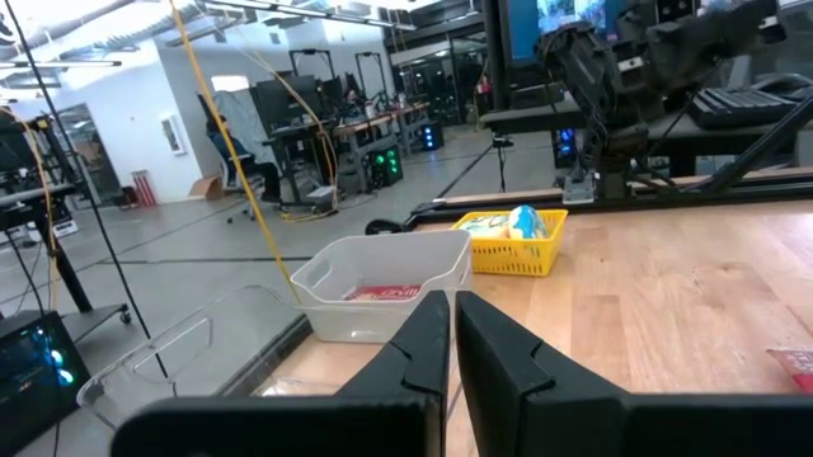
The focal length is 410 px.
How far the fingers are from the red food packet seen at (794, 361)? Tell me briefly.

About 35.8cm straight-line.

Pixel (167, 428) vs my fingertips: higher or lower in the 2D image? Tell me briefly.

Pixel (167, 428) is lower in the 2D image.

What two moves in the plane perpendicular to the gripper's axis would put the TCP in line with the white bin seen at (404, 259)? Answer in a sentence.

Move 1.9cm to the left and 16.1cm down.

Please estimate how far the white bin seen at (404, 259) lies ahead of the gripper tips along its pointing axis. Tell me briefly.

About 39.8cm along the axis.

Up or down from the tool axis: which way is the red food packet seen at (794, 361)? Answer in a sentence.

You'd move down.

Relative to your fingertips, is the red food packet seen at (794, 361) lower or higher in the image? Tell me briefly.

The red food packet seen at (794, 361) is lower in the image.

